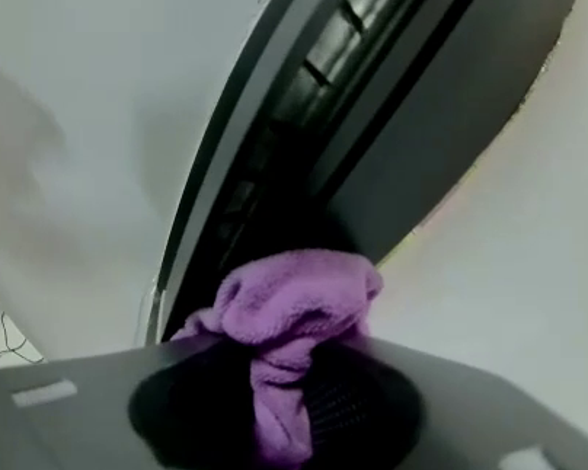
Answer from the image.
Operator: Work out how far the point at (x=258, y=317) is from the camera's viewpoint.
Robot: Depth: 81 mm.
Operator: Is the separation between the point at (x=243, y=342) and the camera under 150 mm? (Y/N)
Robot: Y
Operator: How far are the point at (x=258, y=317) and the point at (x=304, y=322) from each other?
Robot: About 18 mm apart.
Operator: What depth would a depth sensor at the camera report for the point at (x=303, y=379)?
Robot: 93 mm or so.
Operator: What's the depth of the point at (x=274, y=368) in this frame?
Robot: Its depth is about 87 mm.
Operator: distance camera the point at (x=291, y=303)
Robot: Roughly 79 mm.
